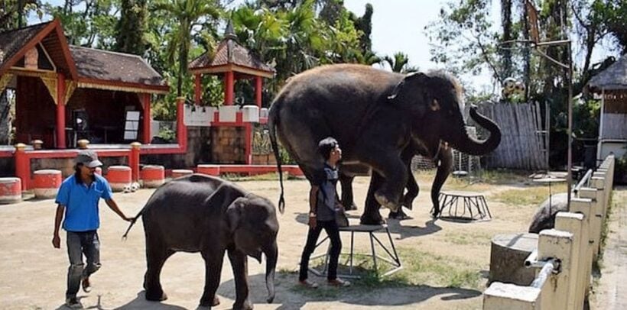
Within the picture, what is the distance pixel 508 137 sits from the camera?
19.4 m

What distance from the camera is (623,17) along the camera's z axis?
76.8 ft

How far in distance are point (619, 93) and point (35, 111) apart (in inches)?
722

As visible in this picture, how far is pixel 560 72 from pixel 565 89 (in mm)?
1005

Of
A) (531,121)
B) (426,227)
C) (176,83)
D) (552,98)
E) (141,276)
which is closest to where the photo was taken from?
(141,276)

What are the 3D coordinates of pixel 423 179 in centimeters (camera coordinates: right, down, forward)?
(330, 72, 1681)

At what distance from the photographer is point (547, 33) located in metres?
22.6

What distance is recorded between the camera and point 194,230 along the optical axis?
493 cm

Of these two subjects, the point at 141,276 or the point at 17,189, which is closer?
the point at 141,276

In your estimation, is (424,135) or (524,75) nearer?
(424,135)

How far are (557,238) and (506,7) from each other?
2232 cm

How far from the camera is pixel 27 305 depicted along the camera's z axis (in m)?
5.11

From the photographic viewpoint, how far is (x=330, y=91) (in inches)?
267

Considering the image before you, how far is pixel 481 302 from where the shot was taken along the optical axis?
17.6 ft

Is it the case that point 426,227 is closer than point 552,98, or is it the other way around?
point 426,227

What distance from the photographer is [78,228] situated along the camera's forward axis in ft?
16.5

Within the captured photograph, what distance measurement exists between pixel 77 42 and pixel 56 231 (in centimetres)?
2818

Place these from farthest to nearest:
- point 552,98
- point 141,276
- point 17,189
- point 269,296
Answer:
point 552,98 > point 17,189 > point 141,276 > point 269,296

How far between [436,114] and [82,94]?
15344 mm

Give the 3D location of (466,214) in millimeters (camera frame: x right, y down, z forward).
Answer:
(2965, 1167, 10930)

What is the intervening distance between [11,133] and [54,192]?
357 inches

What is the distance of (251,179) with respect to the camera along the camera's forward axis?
16.4 metres

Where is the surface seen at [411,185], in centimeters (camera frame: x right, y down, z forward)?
(144, 45, 822)
